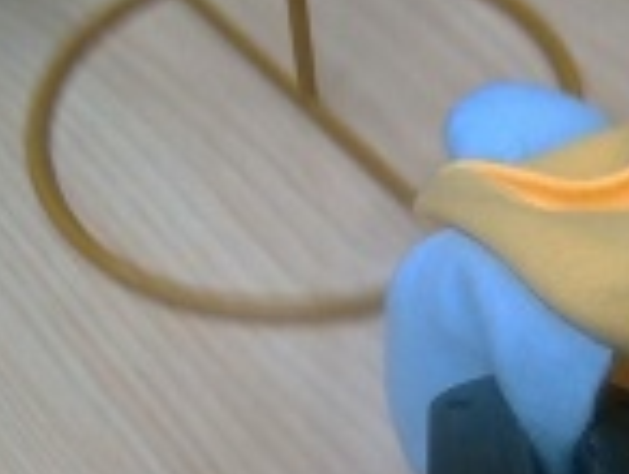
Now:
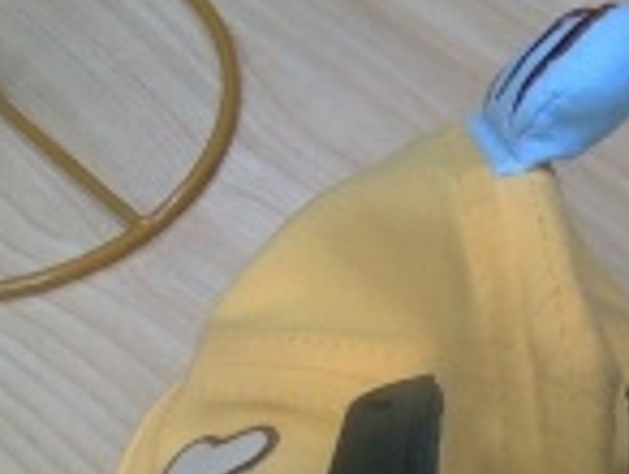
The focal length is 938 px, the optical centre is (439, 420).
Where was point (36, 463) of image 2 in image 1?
out of view
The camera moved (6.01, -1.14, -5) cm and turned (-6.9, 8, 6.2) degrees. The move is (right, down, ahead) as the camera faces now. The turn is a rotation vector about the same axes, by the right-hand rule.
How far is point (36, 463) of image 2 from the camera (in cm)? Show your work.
Match in image 1: out of view, so can't triangulate
Depth ≈ 25.3 cm
